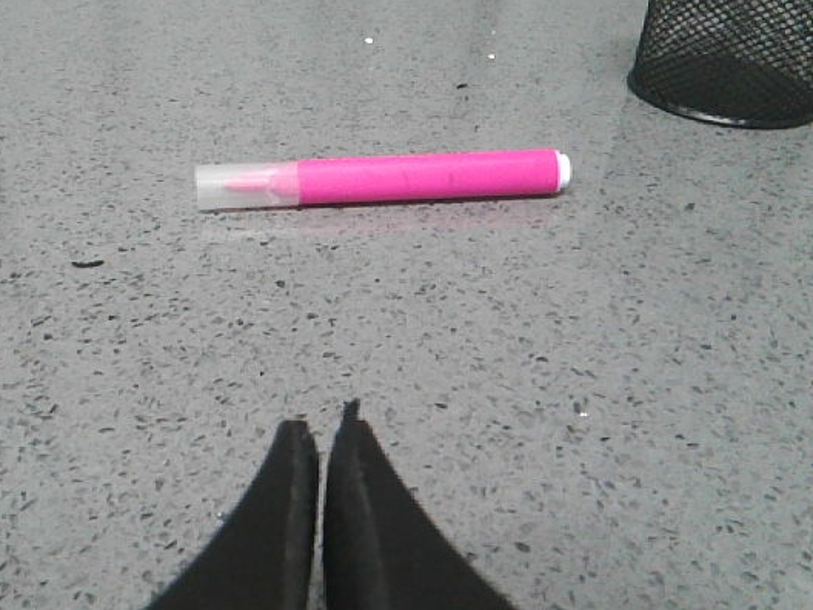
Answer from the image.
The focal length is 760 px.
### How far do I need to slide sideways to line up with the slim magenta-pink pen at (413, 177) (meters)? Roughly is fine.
0.03 to the right

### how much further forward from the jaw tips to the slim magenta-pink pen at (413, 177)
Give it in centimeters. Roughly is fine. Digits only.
16

